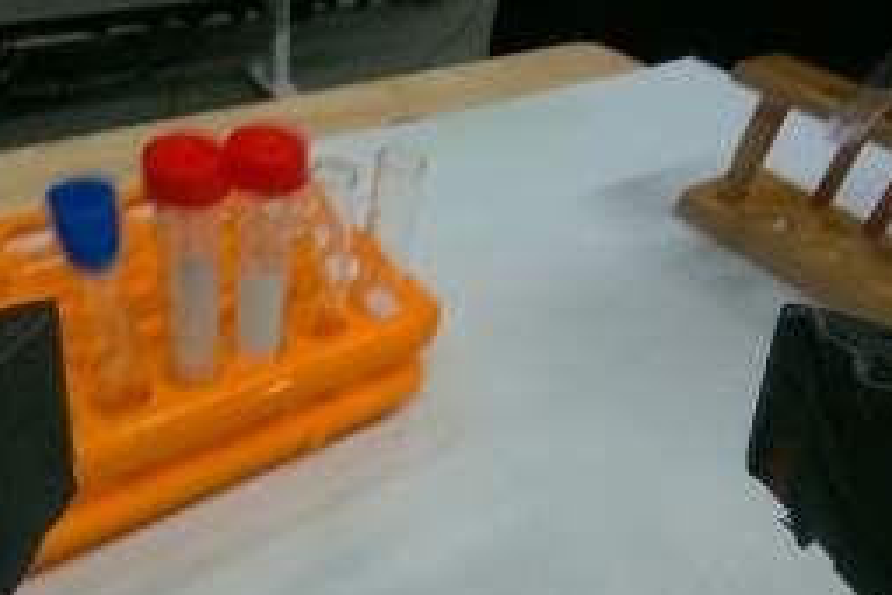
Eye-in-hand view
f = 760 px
real length of the blue cap at column 78, row 197, in centimeters? Leave out the unit.
Answer: 2.1
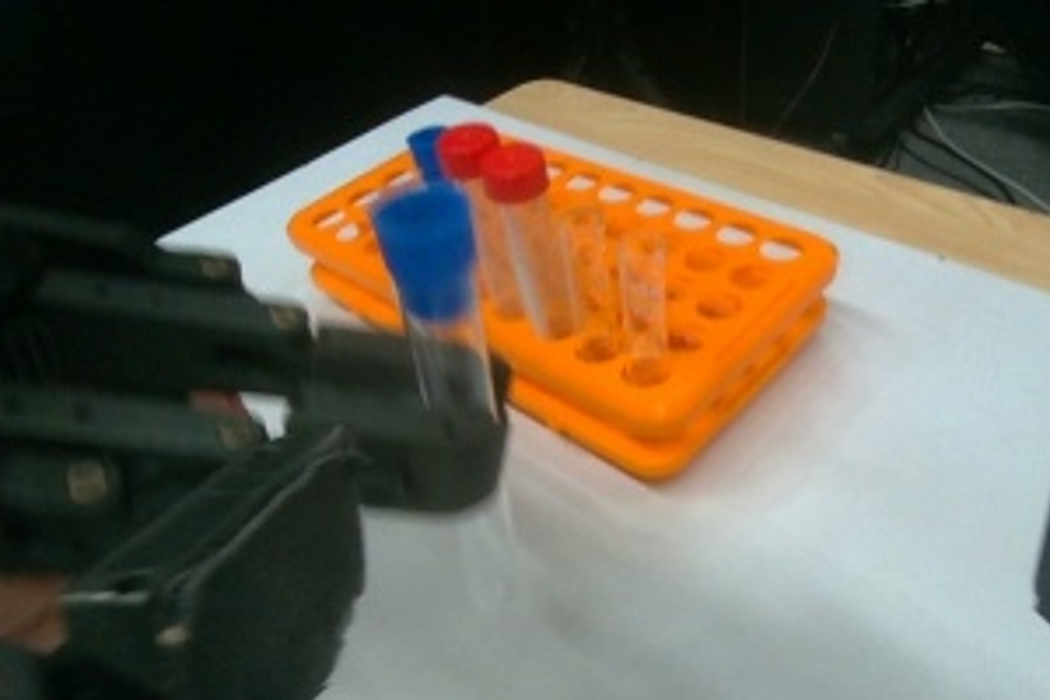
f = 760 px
real length of the small blue cap at column 425, row 229, in centimeters? Leave out the unit.
Answer: 2.1
